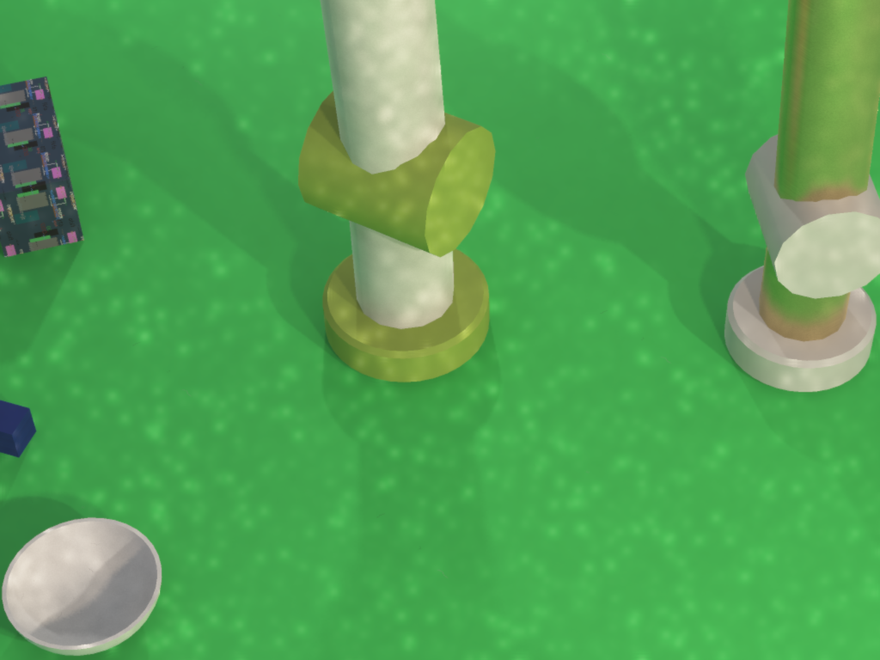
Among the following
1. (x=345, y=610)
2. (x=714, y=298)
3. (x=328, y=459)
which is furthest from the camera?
(x=714, y=298)

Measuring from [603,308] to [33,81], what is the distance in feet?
1.711

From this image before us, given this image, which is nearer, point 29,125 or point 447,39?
point 29,125

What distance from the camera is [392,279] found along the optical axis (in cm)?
137.8

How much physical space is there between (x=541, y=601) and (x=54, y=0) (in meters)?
0.817

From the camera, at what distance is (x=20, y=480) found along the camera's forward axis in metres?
1.372

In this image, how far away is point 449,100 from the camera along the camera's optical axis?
1647 millimetres

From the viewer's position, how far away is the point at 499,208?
1.552 m

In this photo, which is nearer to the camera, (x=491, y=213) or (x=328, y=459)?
(x=328, y=459)

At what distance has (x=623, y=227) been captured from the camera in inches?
60.34

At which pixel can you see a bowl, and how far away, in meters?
[82, 586], 1.302 meters

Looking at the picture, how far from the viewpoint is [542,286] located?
1.490 meters

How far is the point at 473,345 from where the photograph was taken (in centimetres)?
142.9

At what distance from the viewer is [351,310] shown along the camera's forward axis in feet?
4.693

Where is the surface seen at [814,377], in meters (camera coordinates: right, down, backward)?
(0.280, 0.036, -1.390)

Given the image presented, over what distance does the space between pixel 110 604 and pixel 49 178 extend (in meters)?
0.381

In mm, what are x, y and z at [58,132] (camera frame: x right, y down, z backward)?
(-314, -162, -1529)

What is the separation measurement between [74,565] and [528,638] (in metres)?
0.323
